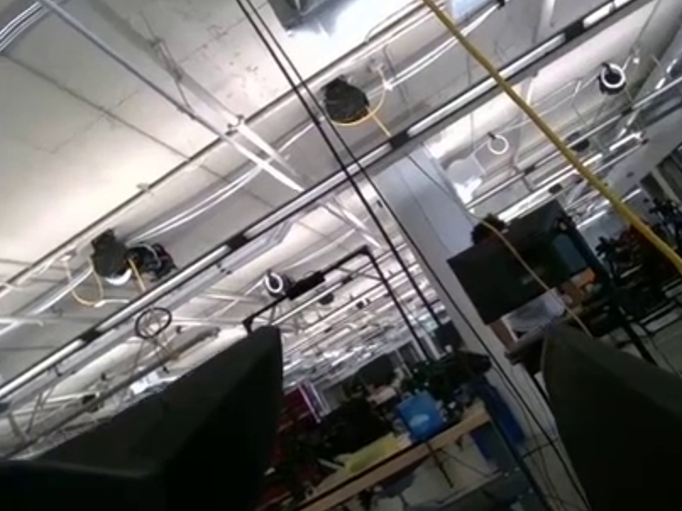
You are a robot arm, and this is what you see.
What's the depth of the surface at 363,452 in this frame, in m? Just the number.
2.607
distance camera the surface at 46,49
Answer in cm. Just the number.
235.4
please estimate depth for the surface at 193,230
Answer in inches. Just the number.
168.4
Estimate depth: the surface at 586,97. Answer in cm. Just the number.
506.2
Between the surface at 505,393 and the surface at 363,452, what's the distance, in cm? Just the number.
72.8
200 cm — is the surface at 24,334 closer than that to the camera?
Nope.
